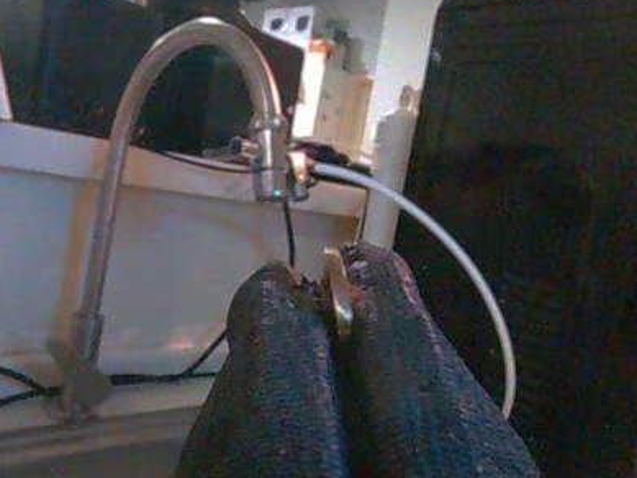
nearer of point <149, 377> and point <629, 302> ... point <629, 302>
point <156, 331> compared to point <108, 392>, nearer ... point <108, 392>
point <61, 431> distance from lens (inches) ... 20.4
3D dist point <156, 331> to point <28, 113> (inches) ... 9.5
sensor-to-point <357, 316> distance (inches) ... 3.1
camera range to point <28, 113> (inches) ... 23.1
